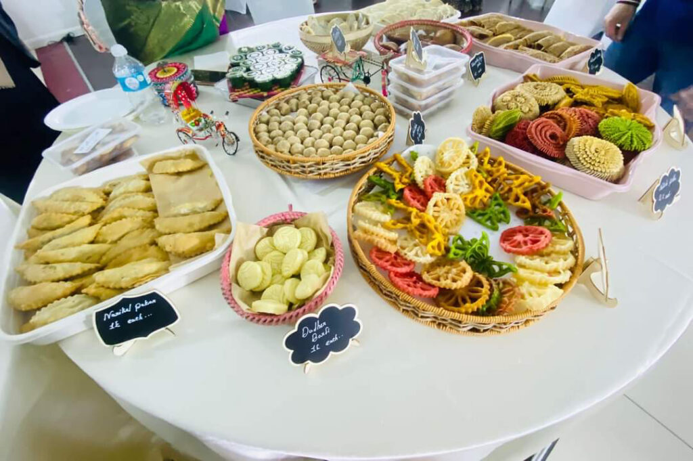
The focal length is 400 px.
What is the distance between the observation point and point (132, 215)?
877 mm

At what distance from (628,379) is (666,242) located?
1.22 feet

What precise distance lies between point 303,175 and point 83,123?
731 mm

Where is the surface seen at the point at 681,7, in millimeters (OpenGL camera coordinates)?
(1208, 806, -1448)

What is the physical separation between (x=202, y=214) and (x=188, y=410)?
1.30 ft

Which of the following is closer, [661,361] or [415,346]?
[415,346]

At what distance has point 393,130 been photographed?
983 millimetres

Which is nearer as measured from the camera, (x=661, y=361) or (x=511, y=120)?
(x=511, y=120)

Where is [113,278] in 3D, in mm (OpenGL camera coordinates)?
(-425, -88, -732)

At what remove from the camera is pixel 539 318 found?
2.28 ft

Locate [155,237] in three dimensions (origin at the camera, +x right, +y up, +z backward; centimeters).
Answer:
(-40, -1, -84)

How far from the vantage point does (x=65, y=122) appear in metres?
1.20

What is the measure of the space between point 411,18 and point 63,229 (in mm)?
1438

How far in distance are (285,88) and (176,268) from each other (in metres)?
0.73

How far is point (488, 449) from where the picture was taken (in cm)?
64

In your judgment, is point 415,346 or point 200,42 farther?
point 200,42

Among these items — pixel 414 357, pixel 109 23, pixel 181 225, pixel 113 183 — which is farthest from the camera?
pixel 109 23

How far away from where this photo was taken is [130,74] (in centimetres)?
118

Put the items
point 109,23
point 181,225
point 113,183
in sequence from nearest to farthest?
point 181,225 → point 113,183 → point 109,23

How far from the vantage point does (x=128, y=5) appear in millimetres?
1436

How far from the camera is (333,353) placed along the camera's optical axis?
2.14 ft

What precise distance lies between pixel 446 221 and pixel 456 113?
1.87 feet

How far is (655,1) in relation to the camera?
1.55 metres
